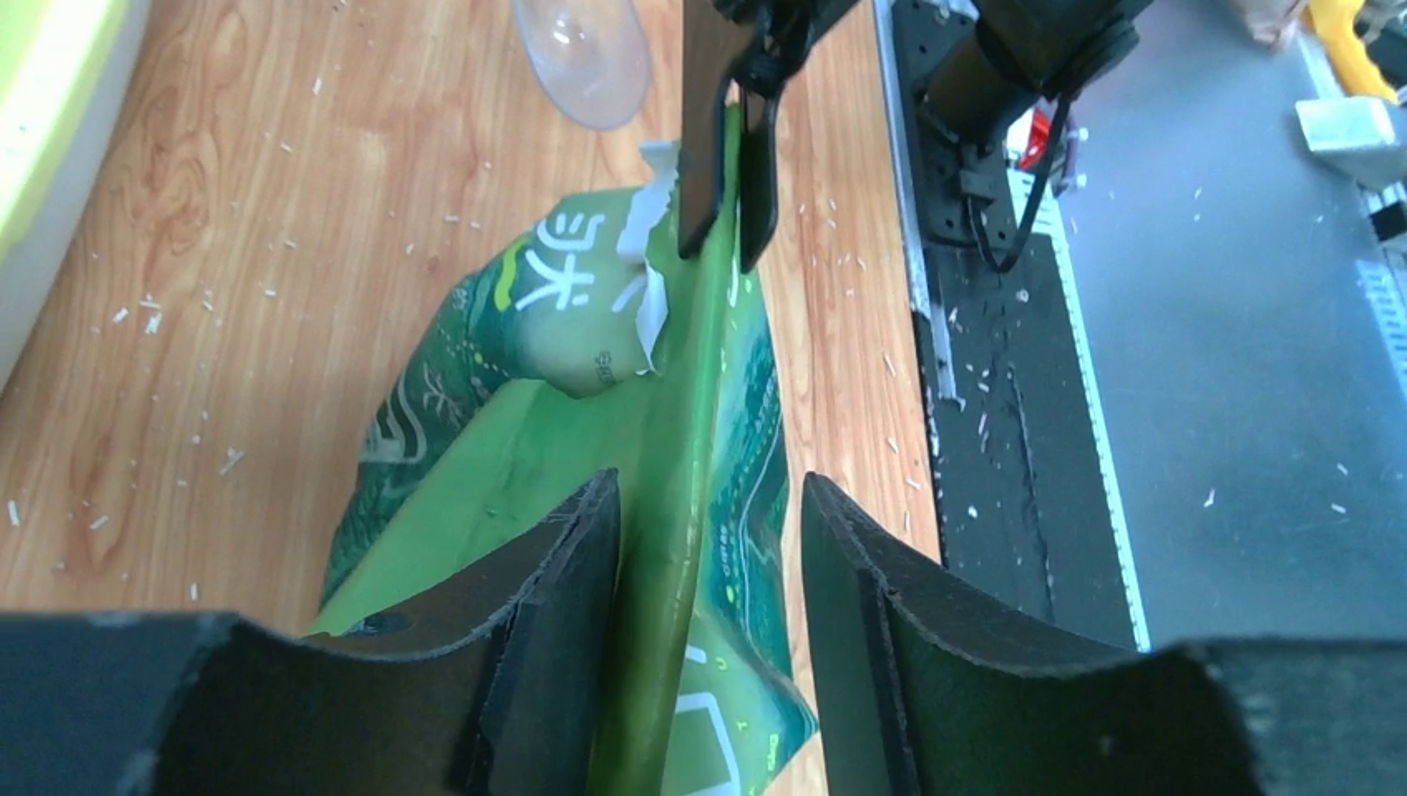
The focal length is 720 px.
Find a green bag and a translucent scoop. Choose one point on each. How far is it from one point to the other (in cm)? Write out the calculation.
Green bag: pixel (545, 397), depth ≈ 18.9 cm
Translucent scoop: pixel (583, 33), depth ≈ 40.2 cm
Gap in the image plane ≈ 20.9 cm
Depth gap = 40.2 - 18.9 = 21.3 cm
Distance = √(gap in the image plane² + depth gap²) = √(20.9² + 21.3²) = 29.8 cm
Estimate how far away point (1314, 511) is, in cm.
48.2
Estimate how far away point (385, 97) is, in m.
0.346
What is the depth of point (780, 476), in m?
0.265
